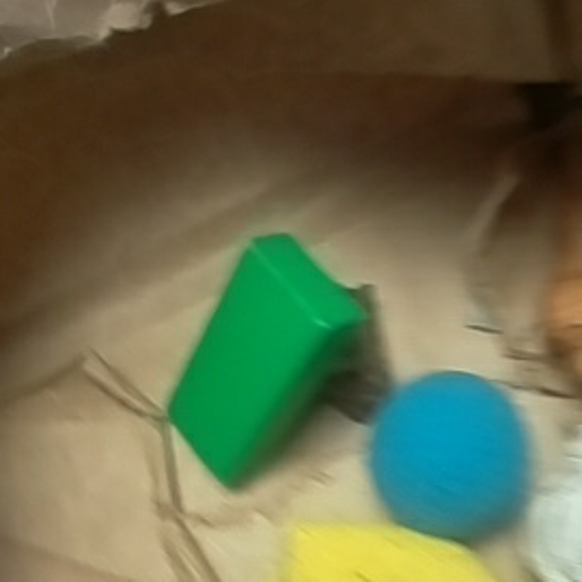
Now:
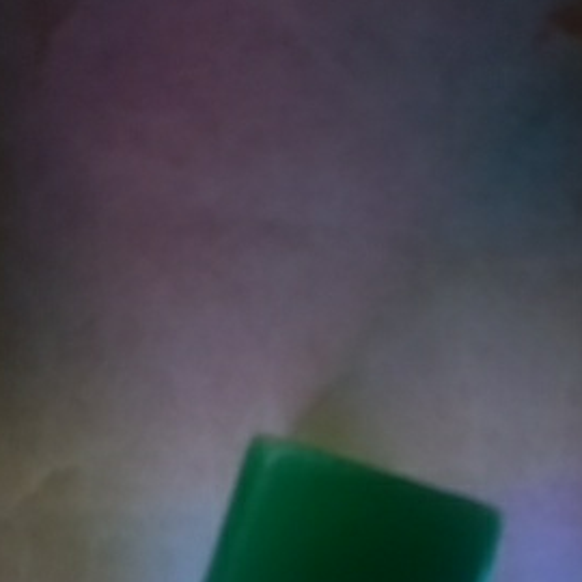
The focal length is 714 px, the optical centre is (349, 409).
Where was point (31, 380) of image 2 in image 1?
[99, 226]
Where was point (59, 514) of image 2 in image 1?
[124, 260]
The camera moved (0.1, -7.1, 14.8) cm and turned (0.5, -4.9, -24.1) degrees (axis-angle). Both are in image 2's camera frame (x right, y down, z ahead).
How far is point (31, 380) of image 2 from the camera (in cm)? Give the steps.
Match in image 1: (99, 226)
Lens distortion: small
Without the rotation = (99, 226) rotated by (-0.5, 4.9, 24.1) degrees = (256, 165)
Shift in x = 256 - 31 = 225 px
Pixels from centre = 256 - 349 = -93 px
Depth = (focal length * move right - pixels from centre * move ahead) / shift = (714 * 0.1 - (-93) * 14.8) / 225 = (71.4 - (-1376.4)) / 225 = 1447.8 / 225 = 6.4 cm
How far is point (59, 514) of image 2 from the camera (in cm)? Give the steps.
Match in image 1: (124, 260)
Lens distortion: small
Without the rotation = (124, 260) rotated by (-0.5, 4.9, 24.1) degrees = (265, 204)
Shift in y = 204 - 514 = -310 px
Pixels from centre = 204 - 409 = -205 px
Depth = (focal length * move down - pixels from centre * move ahead) / shift = (714 * (-7.1) - (-205) * 14.8) / (-310) = (-5069.4 - (-3034)) / (-310) = -2035.4 / (-310) = 6.6 cm
